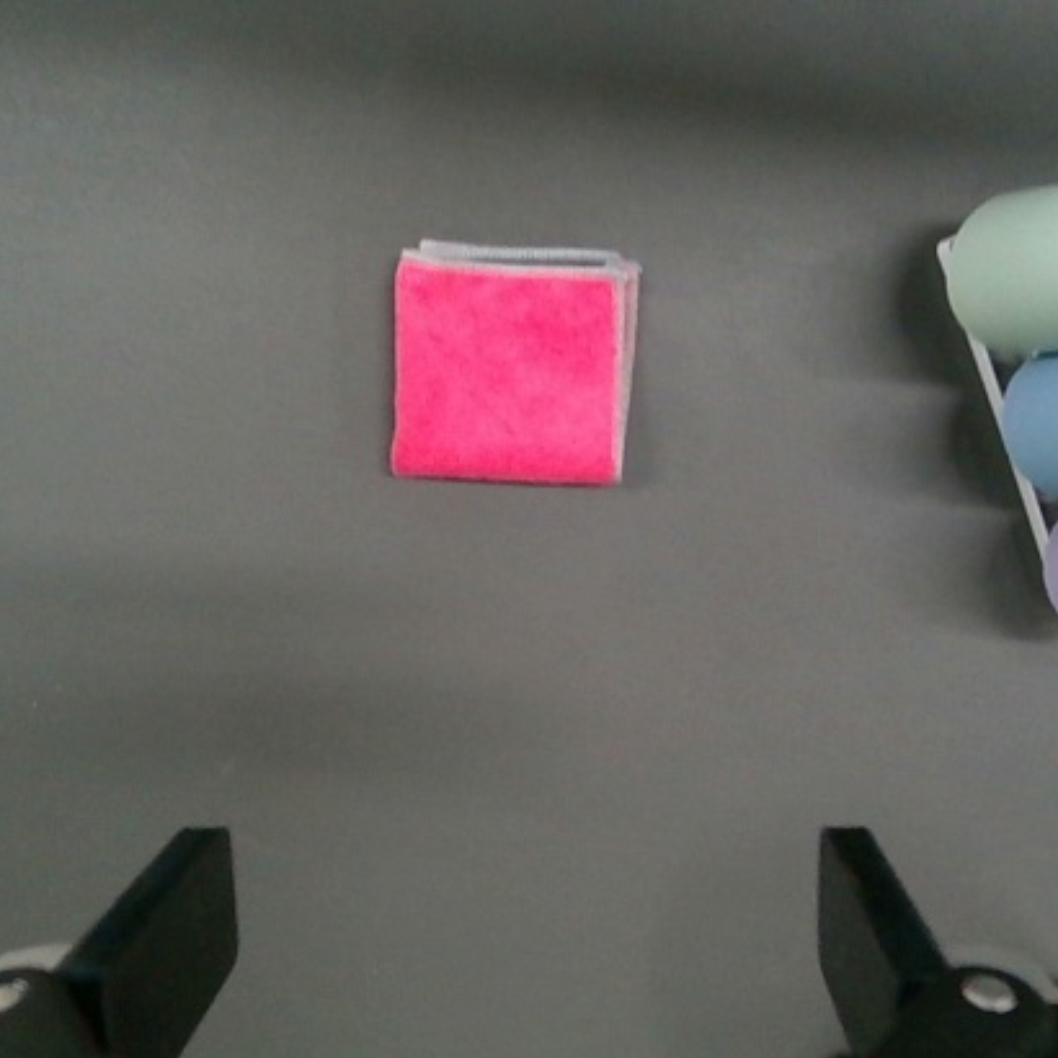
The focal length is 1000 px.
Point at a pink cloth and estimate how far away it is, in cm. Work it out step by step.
Location: (509, 336)
Endpoints: (396, 358), (631, 371)
Size in pixels = √((631 - 396)² + (371 - 358)²) = 235 px
Actual size ≈ 12.1 cm
Depth = focal length × actual size / size in pixels = 1000 × 12.1 / 235 = 51.5 cm
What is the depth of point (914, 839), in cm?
58.0
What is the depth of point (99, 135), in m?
0.511
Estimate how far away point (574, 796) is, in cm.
57.2
